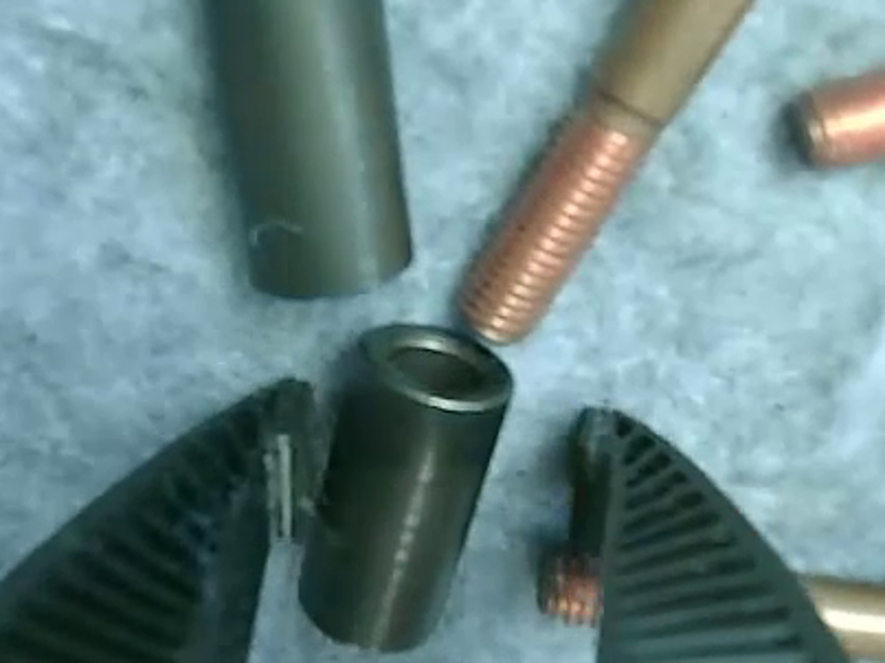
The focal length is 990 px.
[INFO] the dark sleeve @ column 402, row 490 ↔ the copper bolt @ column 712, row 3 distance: 2.3in.
